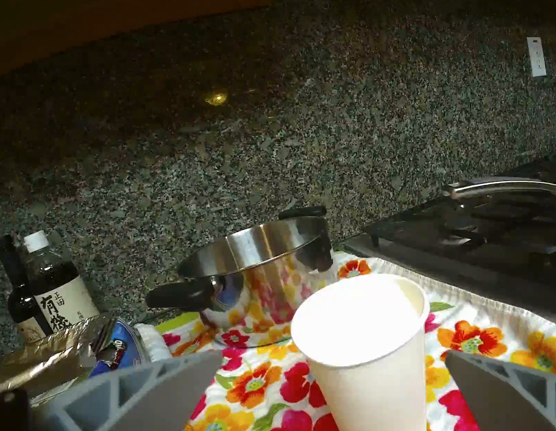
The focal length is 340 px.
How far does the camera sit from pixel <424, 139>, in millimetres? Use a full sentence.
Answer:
Pixel <424, 139> appears at a camera distance of 735 mm.
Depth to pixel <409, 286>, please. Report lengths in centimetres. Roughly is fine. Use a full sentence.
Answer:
Along the camera's viewing axis, pixel <409, 286> is 20 cm out.
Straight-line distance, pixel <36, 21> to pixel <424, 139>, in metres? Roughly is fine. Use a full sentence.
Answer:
distance from pixel <36, 21> to pixel <424, 139> is roughly 0.72 m
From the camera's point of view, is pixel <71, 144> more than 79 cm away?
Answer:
no
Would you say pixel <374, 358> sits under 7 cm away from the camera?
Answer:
no
